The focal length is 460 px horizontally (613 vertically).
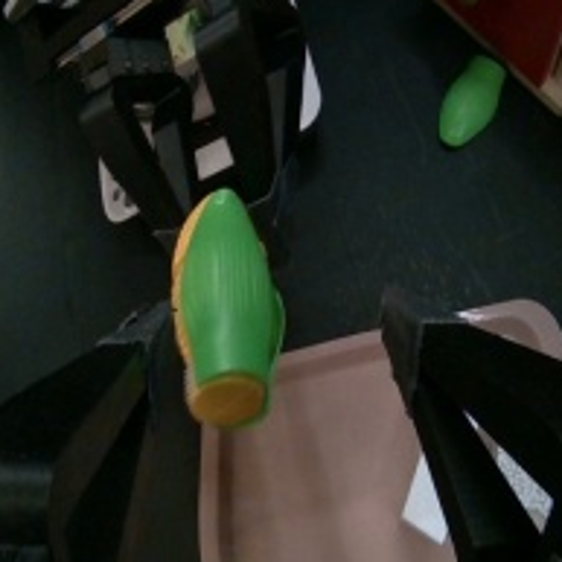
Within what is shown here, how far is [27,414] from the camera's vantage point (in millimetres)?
85

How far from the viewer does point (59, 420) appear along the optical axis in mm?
83

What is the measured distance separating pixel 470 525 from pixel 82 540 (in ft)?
0.29

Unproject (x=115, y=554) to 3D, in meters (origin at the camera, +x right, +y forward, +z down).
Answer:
(-0.037, 0.101, 0.046)

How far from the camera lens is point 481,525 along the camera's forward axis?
0.11 meters

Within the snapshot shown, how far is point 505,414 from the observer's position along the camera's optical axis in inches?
3.56

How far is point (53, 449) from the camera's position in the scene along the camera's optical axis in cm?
7.6

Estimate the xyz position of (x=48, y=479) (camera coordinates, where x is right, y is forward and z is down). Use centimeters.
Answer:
(-3.7, 7.0, 2.3)

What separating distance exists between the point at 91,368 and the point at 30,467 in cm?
3.1

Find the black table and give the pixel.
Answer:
[374,97]

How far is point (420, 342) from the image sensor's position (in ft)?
0.40

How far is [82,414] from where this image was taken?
8.5 cm

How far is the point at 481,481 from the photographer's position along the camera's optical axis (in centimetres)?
11.4

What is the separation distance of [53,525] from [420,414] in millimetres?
91
